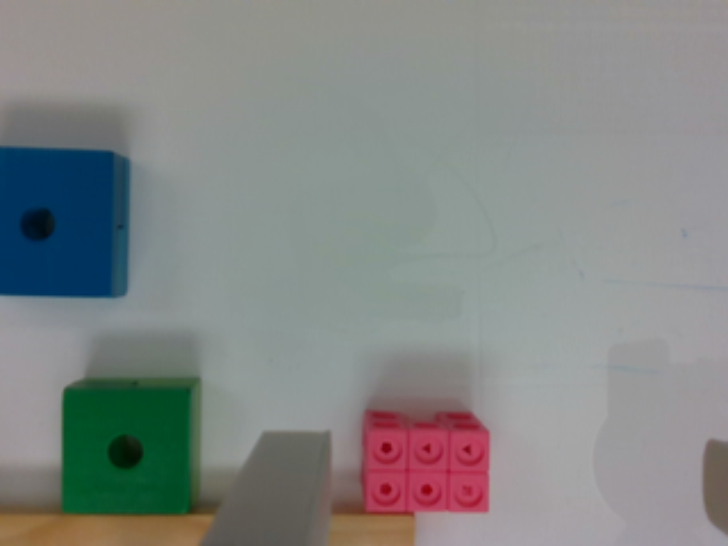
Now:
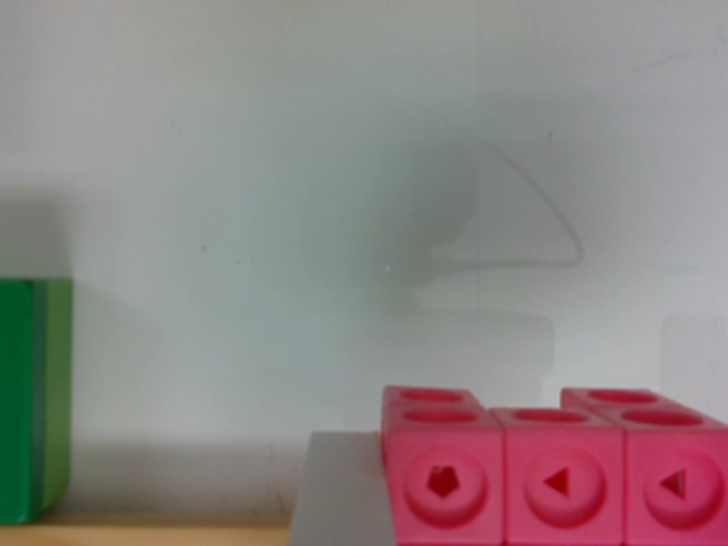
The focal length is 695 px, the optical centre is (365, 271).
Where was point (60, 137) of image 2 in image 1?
[194, 301]
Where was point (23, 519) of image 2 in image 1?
[184, 511]
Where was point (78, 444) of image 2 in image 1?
[204, 469]
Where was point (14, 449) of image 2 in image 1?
[181, 475]
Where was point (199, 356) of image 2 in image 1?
[269, 420]
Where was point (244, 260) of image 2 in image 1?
[294, 366]
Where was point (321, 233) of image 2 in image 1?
[337, 350]
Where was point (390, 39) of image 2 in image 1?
[374, 242]
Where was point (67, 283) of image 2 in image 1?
[198, 382]
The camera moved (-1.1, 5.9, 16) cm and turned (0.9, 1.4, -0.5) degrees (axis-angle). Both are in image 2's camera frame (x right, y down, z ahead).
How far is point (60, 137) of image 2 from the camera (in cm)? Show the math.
Match in image 1: (194, 301)
Lens distortion: small
Corrected for the turn = (194, 301) rotated by (-0.9, -1.4, 0.5) degrees = (175, 311)
Disparity in y = 311 - 137 = 174 px
Pixels from centre = 311 - 271 = 40 px
Depth = (focal length × move down - pixels from centre × move ahead) / disparity = (695 × 5.9 - 40 × 16) / 174 = (4100.5 - 640) / 174 = 3460.5 / 174 = 19.9 cm
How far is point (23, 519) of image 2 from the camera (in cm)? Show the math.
Match in image 1: (184, 511)
Lens distortion: small
Corrected for the turn = (184, 511) rotated by (-0.9, -1.4, 0.5) degrees = (163, 523)
Disparity in x = 163 - 23 = 140 px
Pixels from centre = 163 - 365 = -202 px
Depth = (focal length × move right - pixels from centre × move ahead) / disparity = (695 × (-1.1) - (-202) × 16) / 140 = (-764.5 - (-3232)) / 140 = 2467.5 / 140 = 17.6 cm
